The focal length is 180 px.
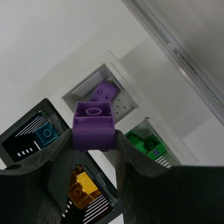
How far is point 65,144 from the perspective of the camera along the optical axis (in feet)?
0.36

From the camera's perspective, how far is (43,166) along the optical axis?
7.5cm

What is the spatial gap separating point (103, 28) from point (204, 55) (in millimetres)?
206

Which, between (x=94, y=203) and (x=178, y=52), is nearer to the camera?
(x=94, y=203)

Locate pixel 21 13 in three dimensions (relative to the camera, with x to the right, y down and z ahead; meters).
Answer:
(-0.200, -0.216, 0.386)

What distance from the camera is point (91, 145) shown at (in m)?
0.14

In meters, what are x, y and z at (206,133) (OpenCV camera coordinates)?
(0.182, 0.042, 0.362)

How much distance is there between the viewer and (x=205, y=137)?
36.2 centimetres

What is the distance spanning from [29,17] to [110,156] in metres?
0.35

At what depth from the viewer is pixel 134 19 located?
1.215 ft

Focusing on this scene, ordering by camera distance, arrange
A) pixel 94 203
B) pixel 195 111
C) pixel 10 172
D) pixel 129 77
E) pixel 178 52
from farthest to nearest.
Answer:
1. pixel 178 52
2. pixel 195 111
3. pixel 94 203
4. pixel 129 77
5. pixel 10 172

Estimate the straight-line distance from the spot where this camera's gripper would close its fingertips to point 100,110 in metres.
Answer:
0.02

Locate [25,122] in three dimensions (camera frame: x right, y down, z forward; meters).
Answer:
(-0.122, 0.015, 0.251)

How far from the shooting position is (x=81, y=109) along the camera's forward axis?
16.9cm

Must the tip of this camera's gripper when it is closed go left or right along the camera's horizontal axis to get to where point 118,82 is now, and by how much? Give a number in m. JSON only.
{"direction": "right", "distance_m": 0.024}

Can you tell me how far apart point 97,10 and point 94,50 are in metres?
0.08

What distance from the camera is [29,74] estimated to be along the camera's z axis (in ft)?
1.26

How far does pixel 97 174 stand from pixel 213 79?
298 millimetres

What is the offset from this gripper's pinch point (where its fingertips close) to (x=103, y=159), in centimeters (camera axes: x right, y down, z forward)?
(0.4, 4.5, 9.4)

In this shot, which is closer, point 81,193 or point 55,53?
point 81,193

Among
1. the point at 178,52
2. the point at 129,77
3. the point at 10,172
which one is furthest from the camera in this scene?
the point at 178,52

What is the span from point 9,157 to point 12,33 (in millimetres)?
283

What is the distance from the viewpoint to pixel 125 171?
0.258ft

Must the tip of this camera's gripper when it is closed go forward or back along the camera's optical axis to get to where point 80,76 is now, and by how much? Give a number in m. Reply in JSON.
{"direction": "forward", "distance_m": 0.096}

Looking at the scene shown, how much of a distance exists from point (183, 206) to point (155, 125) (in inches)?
8.30

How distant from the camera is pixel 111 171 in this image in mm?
242
